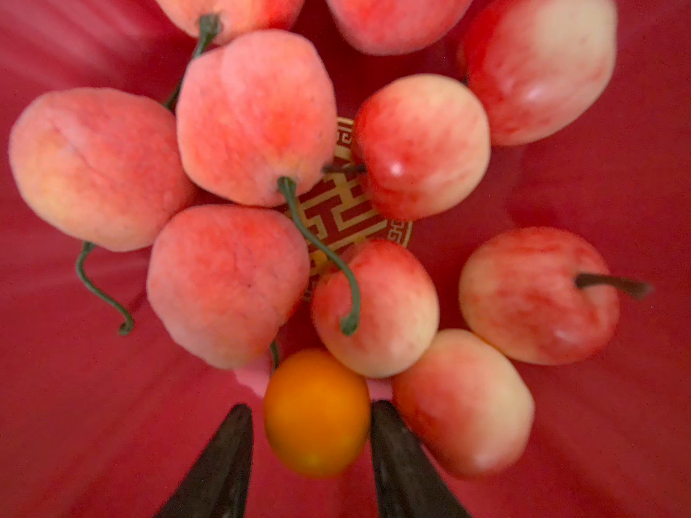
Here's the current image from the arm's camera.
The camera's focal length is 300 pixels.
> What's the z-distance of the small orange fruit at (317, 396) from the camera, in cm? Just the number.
7.7
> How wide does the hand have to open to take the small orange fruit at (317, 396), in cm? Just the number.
2.9
